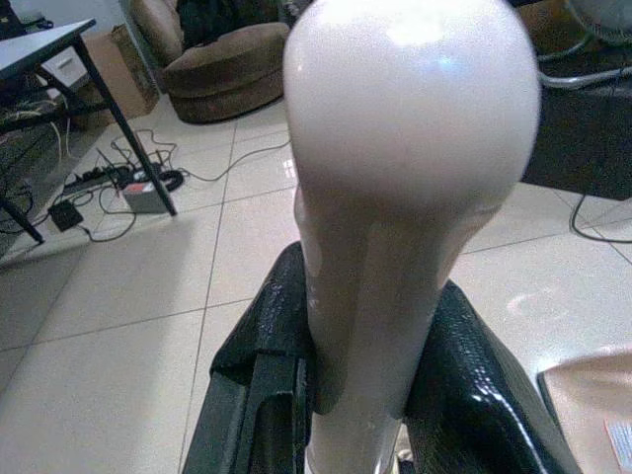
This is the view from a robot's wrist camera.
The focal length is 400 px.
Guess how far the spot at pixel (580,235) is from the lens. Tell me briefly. Roughly 98.6 centimeters from the viewpoint.
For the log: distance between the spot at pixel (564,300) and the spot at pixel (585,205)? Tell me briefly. approx 34.3 centimeters
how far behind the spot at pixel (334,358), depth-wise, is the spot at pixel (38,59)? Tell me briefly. The spot at pixel (38,59) sits 81.5 centimeters further back.
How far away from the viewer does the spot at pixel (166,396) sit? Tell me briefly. Approximately 88.0 centimeters.
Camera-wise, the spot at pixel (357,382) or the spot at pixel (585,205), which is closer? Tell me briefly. The nearer one is the spot at pixel (357,382).
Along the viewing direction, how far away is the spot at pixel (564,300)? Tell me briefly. 86.3 centimeters from the camera.
